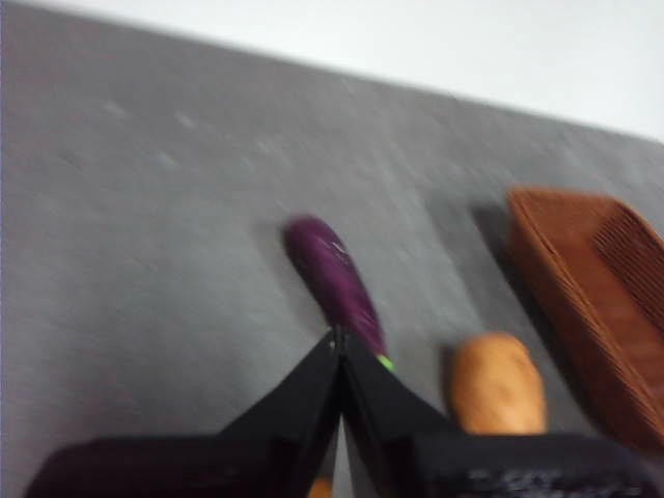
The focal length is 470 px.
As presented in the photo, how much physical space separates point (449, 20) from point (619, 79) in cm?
38.5

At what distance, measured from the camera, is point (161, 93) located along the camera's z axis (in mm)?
505

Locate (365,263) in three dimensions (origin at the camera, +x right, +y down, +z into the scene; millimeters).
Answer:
(24, 12, 437)

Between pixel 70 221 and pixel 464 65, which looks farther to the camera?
pixel 464 65

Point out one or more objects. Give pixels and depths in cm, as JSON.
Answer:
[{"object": "basket", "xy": [581, 302], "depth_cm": 41.3}, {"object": "potato", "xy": [498, 384], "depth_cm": 32.4}, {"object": "eggplant", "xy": [333, 283], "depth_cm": 36.4}]

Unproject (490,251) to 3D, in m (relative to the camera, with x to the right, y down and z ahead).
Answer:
(0.165, 0.002, 0.519)

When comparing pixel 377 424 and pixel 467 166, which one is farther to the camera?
pixel 467 166

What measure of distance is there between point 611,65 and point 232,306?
0.81m

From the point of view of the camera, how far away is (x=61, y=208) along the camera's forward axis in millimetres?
361

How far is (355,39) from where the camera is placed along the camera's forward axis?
67.2 centimetres

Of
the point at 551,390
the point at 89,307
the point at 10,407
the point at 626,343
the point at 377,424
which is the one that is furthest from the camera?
the point at 626,343

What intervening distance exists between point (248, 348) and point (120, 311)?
0.09 m

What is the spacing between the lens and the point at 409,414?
8.5cm

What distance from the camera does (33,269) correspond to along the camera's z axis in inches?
12.53

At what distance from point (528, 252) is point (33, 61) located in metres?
0.53

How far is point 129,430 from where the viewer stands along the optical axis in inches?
10.71

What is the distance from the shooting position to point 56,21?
0.53m

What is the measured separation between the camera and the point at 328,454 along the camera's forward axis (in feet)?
0.35
